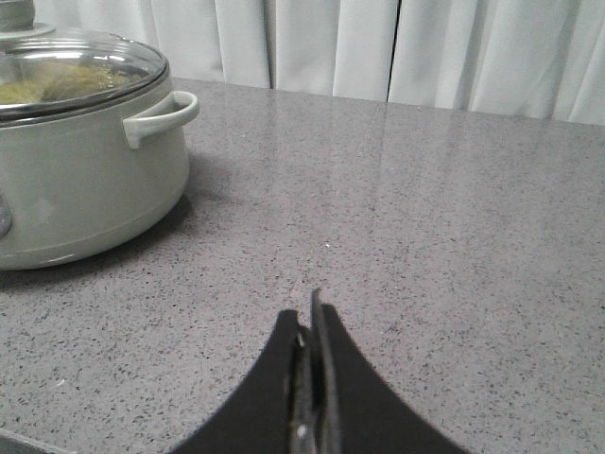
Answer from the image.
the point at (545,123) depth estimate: 26.7 in
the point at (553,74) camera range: 26.1 in
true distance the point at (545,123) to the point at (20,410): 27.7 in
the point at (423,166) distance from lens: 22.1 in
